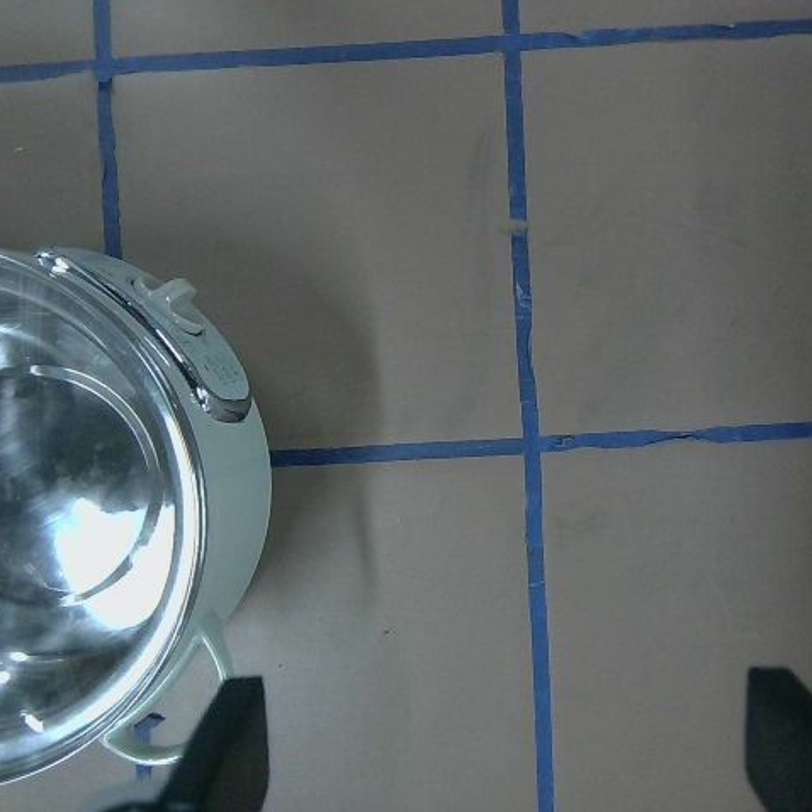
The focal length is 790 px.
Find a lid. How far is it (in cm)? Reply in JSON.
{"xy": [48, 541], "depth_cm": 43.2}
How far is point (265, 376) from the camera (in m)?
0.468
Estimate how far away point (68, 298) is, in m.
0.339
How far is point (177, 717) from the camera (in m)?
0.478
